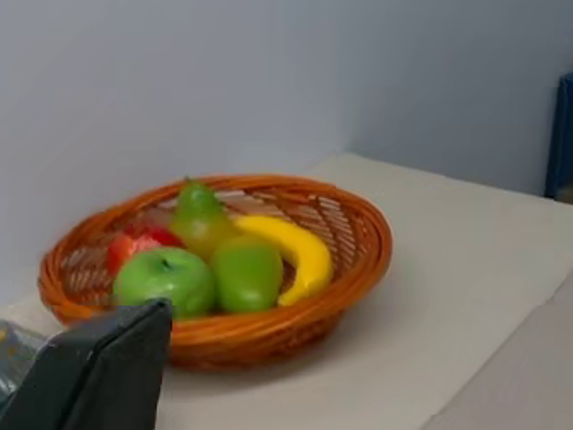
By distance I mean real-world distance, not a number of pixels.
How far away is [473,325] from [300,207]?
208mm

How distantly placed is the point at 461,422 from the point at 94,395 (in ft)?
1.336

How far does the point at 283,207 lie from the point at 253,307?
0.176m

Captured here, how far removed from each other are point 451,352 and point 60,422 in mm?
476

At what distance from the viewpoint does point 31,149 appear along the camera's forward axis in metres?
0.624

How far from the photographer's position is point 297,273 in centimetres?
56.0

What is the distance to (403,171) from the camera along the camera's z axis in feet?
2.904

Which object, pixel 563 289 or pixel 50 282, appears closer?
pixel 50 282

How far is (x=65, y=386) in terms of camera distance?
0.071 m

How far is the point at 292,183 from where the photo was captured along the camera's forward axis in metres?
0.666

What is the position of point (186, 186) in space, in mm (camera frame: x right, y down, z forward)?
(-88, -23, 610)

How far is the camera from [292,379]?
49.0cm

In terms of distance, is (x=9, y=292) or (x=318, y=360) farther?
(x=9, y=292)

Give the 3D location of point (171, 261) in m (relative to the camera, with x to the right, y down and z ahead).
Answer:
(-0.085, 0.036, 0.507)

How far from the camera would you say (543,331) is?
0.526 m

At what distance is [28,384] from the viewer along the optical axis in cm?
7.3

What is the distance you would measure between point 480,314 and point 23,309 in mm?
398

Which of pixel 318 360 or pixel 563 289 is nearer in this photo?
pixel 318 360

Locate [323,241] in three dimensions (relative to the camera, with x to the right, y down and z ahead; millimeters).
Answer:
(34, 25, 618)

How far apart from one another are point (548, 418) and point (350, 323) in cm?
17.8

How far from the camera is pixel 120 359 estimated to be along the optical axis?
0.265ft
